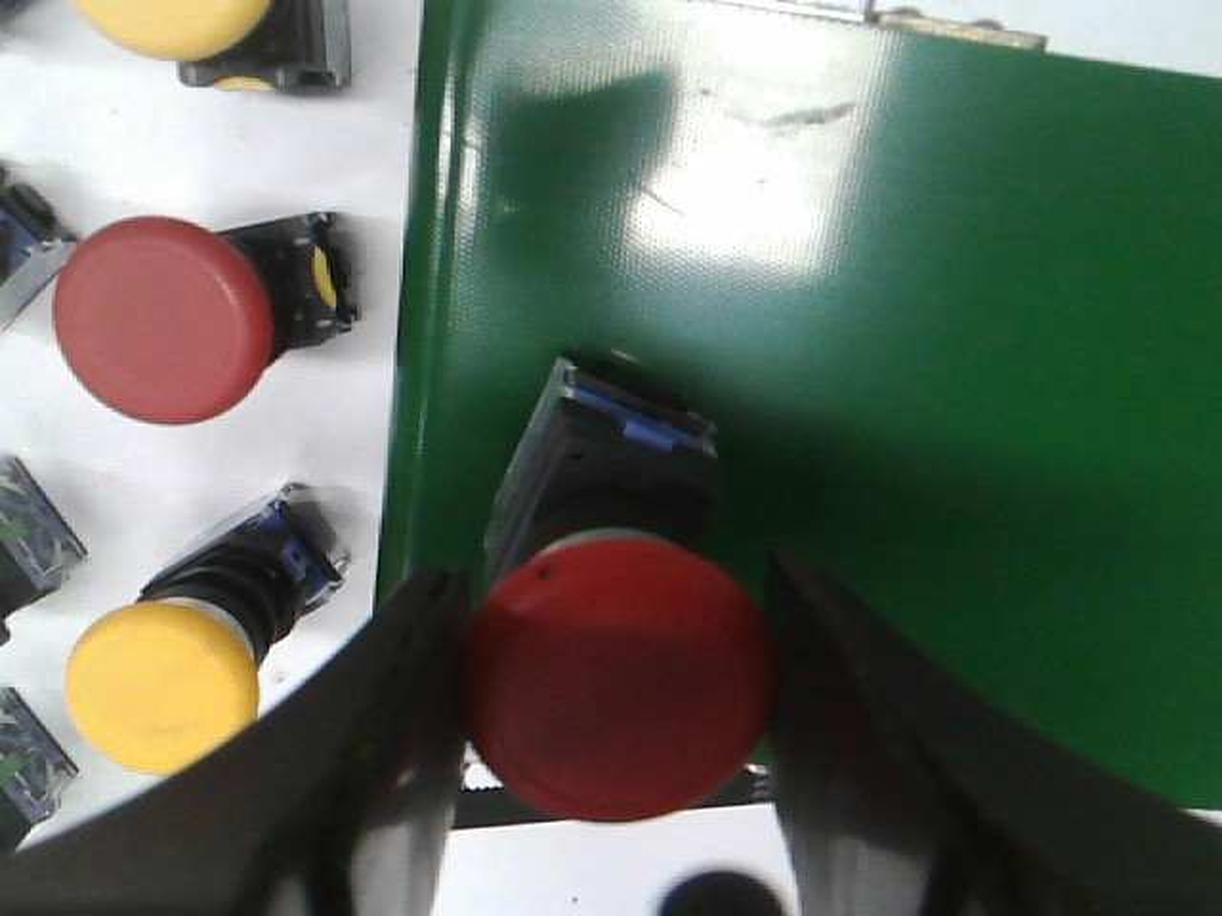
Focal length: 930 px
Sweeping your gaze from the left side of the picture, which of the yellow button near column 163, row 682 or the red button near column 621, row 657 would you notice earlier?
The yellow button.
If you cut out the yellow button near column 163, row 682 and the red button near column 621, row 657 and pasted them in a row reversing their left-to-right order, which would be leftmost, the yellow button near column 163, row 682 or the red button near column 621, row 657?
The red button.
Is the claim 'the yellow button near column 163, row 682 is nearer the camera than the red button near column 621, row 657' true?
No.
